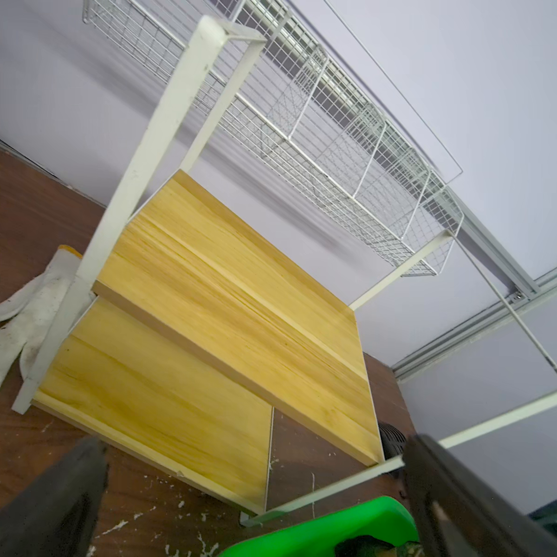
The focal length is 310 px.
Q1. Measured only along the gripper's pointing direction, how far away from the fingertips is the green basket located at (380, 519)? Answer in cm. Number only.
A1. 16.5

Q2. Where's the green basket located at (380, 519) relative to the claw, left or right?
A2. right

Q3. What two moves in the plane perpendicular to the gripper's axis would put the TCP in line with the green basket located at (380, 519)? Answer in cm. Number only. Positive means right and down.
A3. 16.9, 35.9

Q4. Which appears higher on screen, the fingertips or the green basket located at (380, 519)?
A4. the fingertips

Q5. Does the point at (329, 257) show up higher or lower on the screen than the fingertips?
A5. higher

